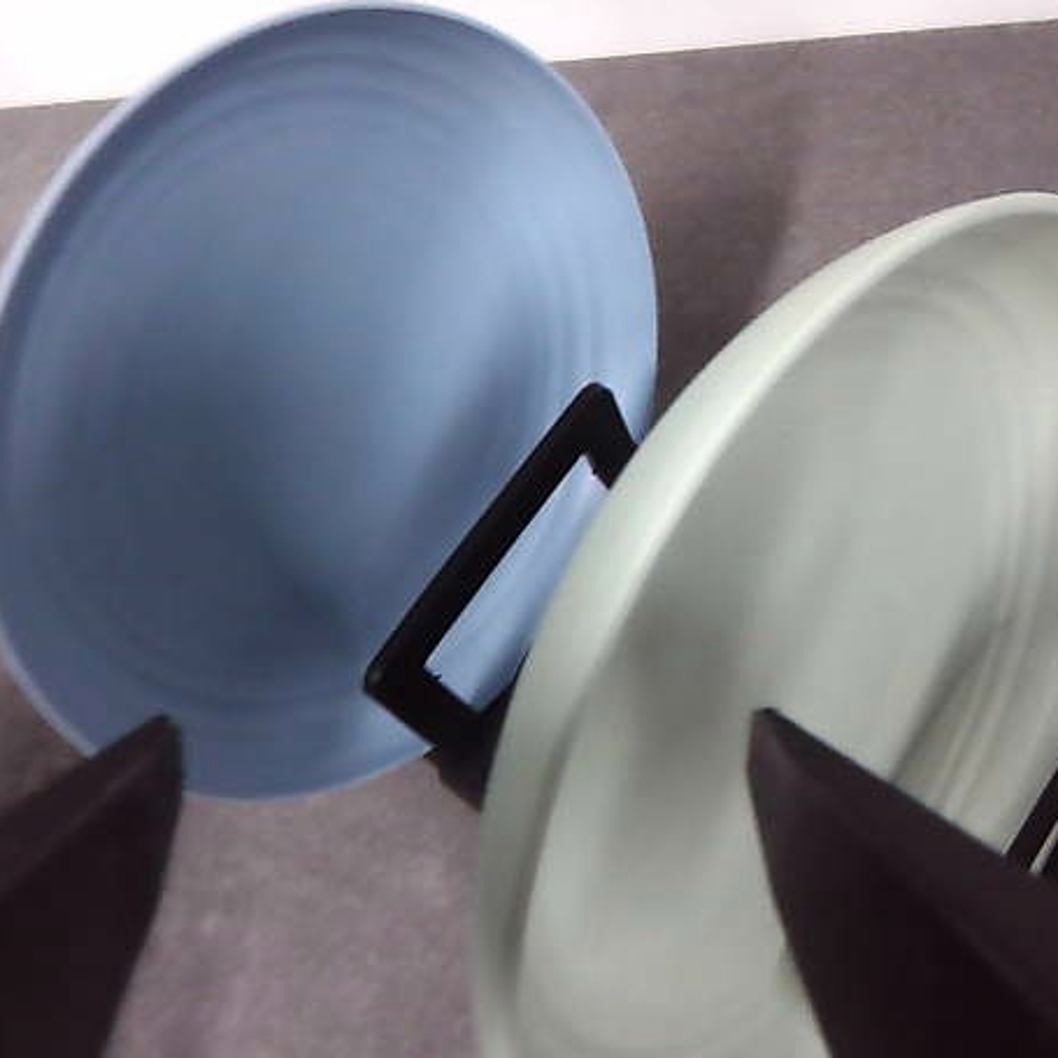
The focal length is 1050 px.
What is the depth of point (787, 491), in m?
0.187
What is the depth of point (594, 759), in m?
0.170
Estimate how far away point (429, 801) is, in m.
0.332
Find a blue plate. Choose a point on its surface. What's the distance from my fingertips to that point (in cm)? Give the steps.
Where the fingertips would meet: at (468, 748), depth ≈ 12.3 cm
Blue plate: at (294, 312), depth ≈ 26.7 cm
Ahead = object depth - fingertip depth = 26.7 - 12.3 = 14.4 cm
Right of the fingertips ≈ -4.3 cm
Down from the fingertips ≈ -7.7 cm
Straight-line distance = √(ahead² + right² + down²) = √(14.4² + (-4.3)² + (-7.7)²) = 16.9 cm
